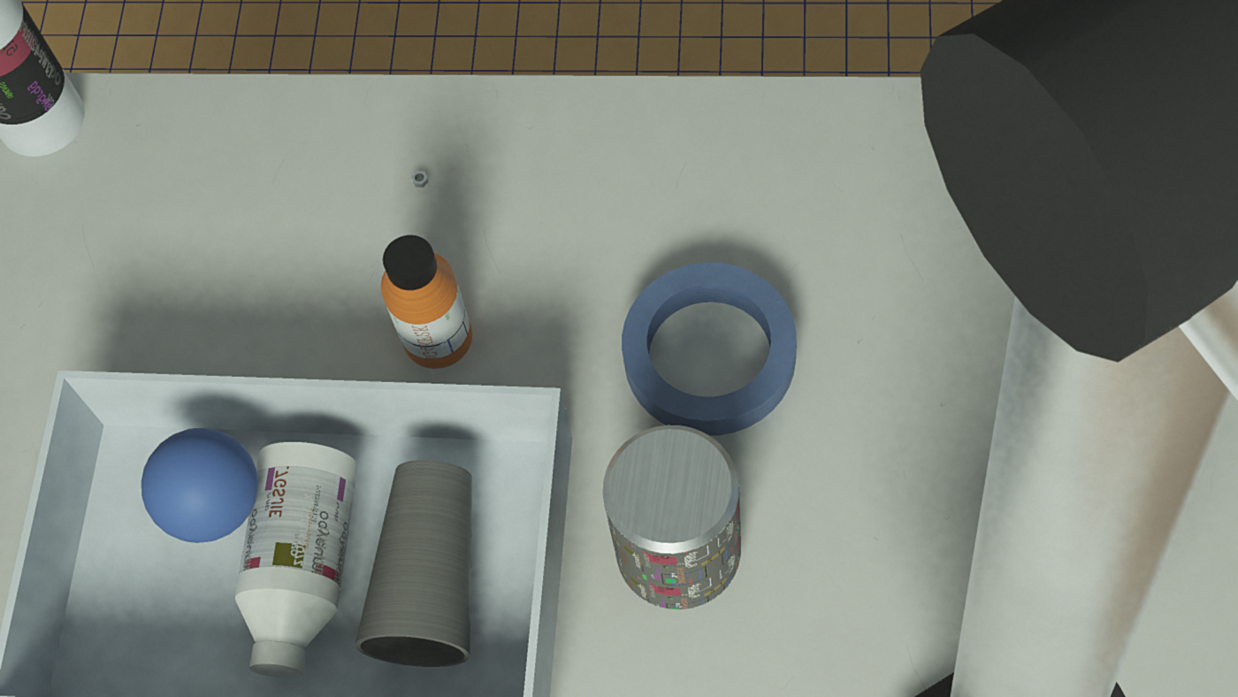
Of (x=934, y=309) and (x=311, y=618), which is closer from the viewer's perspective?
(x=311, y=618)

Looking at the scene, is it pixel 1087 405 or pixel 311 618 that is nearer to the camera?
pixel 1087 405

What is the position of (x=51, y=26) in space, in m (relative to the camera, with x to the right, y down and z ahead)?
(-0.657, -0.373, 2.099)

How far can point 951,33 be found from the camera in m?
0.402

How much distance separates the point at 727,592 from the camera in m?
1.064

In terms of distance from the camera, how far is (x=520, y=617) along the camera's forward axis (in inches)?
41.85

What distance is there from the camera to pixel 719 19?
2.037m

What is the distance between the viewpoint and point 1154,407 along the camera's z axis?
0.478 m

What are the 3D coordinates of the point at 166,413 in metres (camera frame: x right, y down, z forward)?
(-0.277, 0.040, 1.111)

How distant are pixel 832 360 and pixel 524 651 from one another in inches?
10.28

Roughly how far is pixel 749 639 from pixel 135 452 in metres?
0.398

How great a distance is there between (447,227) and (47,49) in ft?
0.934

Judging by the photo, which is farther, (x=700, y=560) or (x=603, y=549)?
(x=603, y=549)

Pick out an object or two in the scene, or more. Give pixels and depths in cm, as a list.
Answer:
- bottle [294,551]: 102.9 cm

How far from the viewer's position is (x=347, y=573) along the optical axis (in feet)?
3.550

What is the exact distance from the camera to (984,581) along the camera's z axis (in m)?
0.640

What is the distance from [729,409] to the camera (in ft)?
3.566

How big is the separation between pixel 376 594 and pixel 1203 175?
28.18 inches
